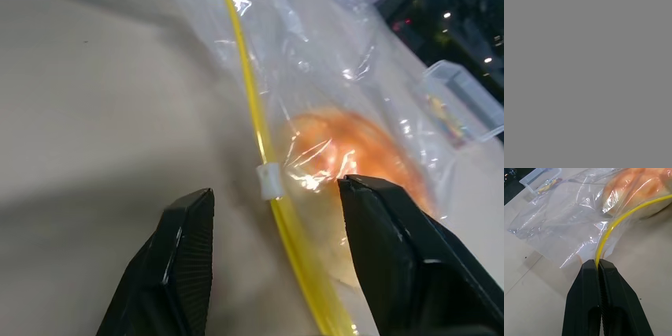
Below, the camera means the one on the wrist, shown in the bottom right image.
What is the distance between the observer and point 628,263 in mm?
136

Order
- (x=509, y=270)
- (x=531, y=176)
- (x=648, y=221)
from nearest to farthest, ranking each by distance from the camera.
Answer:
(x=648, y=221)
(x=509, y=270)
(x=531, y=176)

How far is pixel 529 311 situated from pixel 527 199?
0.360 m

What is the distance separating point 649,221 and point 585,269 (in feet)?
0.385

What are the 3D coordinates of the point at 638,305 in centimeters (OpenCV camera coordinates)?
(2.2, 2.4, 6.2)

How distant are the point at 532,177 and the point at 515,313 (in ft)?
1.363

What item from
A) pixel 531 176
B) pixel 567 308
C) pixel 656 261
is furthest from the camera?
pixel 531 176

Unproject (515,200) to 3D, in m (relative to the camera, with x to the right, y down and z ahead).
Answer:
(-0.248, -0.176, 0.458)

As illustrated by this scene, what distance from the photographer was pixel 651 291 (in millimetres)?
113

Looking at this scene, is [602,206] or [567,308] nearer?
[567,308]

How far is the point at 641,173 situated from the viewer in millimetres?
154

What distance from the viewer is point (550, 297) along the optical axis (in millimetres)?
148

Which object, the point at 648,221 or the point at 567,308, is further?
the point at 648,221

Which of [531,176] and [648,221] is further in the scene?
[531,176]

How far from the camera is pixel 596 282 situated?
68 mm

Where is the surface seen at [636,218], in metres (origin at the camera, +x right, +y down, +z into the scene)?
(0.056, -0.039, 0.161)

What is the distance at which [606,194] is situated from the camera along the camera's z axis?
17.1 cm

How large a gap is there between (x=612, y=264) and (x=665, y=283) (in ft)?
0.189

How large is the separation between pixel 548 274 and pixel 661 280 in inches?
4.82

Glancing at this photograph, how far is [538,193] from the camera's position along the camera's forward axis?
1.180 ft

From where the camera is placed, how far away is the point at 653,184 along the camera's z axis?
14.5 cm

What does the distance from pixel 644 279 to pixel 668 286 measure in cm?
1.8

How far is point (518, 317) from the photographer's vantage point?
14.9 cm
